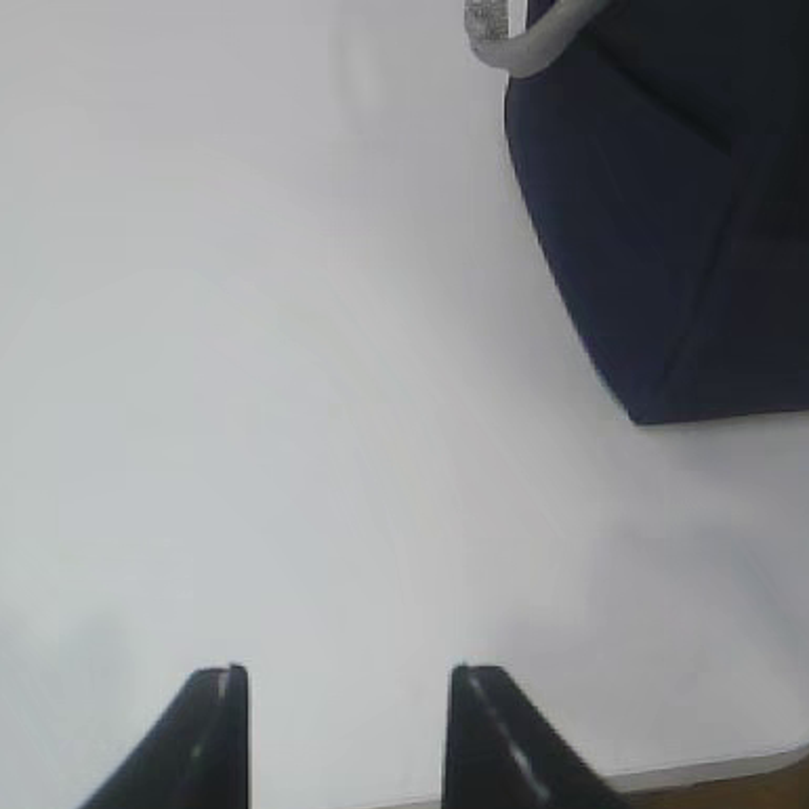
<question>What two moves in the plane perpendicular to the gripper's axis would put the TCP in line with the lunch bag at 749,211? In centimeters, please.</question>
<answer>12.8 cm right, 3.1 cm up</answer>
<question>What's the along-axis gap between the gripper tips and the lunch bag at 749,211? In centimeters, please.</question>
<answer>23.6 cm</answer>
